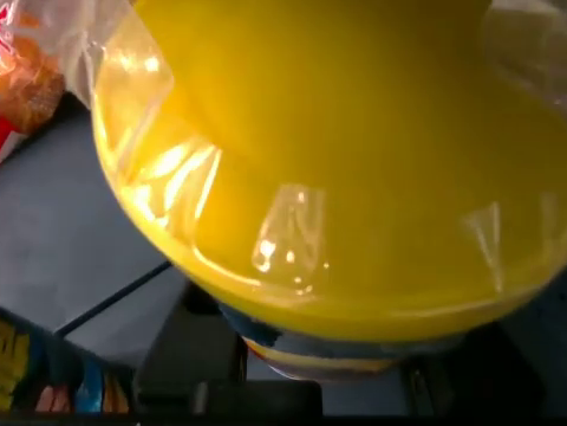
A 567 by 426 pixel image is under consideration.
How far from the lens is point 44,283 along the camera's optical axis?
0.892 ft

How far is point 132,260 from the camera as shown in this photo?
279 millimetres

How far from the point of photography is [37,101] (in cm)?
32.7

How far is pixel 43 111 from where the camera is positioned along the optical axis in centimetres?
33.7

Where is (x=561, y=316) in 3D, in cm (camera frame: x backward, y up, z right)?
(-22.8, -6.1, 16.4)

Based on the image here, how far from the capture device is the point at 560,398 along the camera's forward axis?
0.224 m

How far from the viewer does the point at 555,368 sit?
232 millimetres

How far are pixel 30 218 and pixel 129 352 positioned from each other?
0.143m

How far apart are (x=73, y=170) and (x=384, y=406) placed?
29.4 cm

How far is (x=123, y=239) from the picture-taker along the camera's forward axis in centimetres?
28.9

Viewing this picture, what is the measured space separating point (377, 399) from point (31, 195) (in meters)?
0.299

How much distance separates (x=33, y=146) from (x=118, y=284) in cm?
16.9

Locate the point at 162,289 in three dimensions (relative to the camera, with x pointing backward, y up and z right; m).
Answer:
(-0.266, -0.052, -0.083)

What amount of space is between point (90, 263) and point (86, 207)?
5.0 centimetres

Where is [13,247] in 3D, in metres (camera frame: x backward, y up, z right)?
(-0.288, -0.026, -0.201)

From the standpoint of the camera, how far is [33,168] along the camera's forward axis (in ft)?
1.081

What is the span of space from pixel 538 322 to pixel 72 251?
1.047 ft

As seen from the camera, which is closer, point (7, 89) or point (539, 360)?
point (539, 360)

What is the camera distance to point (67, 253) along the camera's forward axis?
28.4 cm
